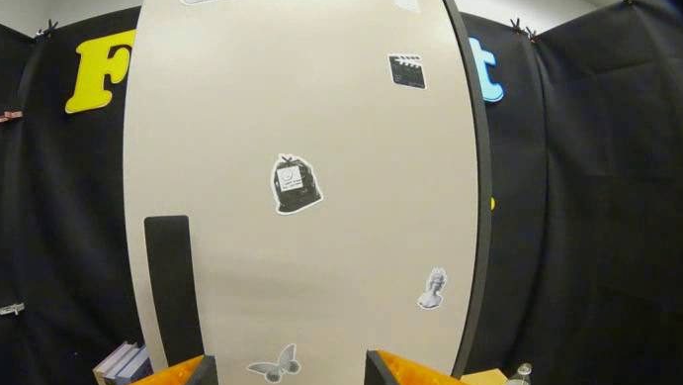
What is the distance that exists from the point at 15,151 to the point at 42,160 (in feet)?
0.49

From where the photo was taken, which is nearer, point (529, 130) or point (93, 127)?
point (93, 127)

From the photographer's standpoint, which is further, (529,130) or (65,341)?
(529,130)

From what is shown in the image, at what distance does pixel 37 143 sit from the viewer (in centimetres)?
61.9

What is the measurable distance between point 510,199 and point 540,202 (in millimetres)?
130

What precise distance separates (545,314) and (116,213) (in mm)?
1367

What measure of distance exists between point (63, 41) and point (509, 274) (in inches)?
68.27

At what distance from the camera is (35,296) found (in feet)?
1.82

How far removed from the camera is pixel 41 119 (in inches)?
25.01

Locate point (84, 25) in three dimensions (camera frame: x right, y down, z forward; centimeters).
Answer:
(-81.0, -69.3, 68.6)

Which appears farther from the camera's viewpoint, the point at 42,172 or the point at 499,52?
the point at 499,52

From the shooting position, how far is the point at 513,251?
0.92m

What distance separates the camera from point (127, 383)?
36.3cm

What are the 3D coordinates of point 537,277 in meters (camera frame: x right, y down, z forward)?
(0.687, 0.305, 0.933)

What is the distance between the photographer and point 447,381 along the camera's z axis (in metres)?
0.10

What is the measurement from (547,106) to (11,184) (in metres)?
1.73

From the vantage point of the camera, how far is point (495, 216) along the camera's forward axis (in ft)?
3.01

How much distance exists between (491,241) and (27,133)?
1488mm

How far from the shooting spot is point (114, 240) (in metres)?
0.67

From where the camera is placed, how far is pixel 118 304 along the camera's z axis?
0.64 metres

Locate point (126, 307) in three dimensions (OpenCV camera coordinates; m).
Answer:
(-0.546, 0.333, 0.648)
